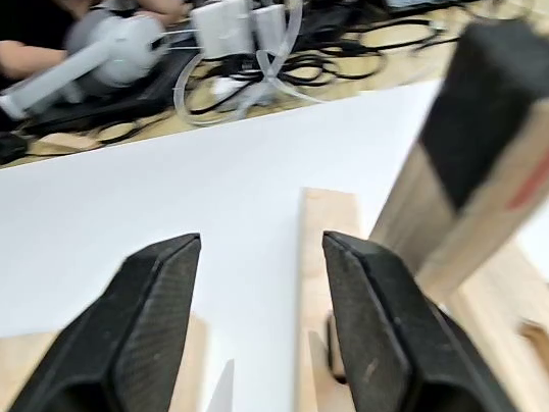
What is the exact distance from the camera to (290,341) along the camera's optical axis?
0.524 feet

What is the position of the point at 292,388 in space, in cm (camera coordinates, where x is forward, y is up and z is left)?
(14.2, -8.6, -0.8)

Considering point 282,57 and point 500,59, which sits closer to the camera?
point 500,59

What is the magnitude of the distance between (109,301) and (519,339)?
0.488 feet

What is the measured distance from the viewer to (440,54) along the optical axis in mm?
410

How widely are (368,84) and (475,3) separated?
11.42 inches

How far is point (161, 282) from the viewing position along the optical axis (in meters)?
0.07

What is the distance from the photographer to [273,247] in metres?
0.21

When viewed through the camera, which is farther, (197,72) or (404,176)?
(197,72)

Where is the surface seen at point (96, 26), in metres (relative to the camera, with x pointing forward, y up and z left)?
(0.473, 0.273, 0.270)

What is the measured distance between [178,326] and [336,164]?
0.22 meters

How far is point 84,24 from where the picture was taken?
0.47 metres

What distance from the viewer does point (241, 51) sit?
0.46 meters

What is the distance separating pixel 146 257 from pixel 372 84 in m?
0.39

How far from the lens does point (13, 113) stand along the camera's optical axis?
51.4 centimetres

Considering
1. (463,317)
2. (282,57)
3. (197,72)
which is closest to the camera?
(463,317)

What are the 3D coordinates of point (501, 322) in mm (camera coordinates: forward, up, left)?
(130, -49, -94)

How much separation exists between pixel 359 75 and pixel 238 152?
204 mm

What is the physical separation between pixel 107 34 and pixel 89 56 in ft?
0.14

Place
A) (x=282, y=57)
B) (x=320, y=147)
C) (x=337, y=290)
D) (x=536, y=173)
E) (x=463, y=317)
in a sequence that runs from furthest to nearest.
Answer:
(x=282, y=57), (x=320, y=147), (x=463, y=317), (x=337, y=290), (x=536, y=173)

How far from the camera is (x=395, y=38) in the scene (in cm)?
49.2

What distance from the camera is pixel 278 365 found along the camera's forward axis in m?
0.15

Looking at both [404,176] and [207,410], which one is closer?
[404,176]
